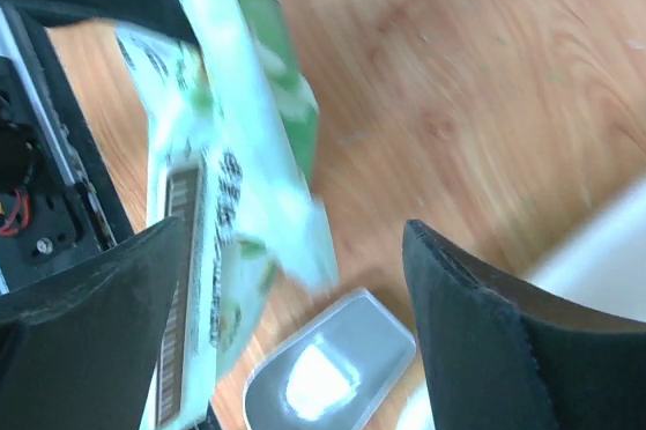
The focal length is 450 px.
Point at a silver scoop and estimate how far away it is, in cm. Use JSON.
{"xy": [318, 388], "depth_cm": 35.6}
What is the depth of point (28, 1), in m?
0.139
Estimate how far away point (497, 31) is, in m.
0.318
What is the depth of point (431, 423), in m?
0.249
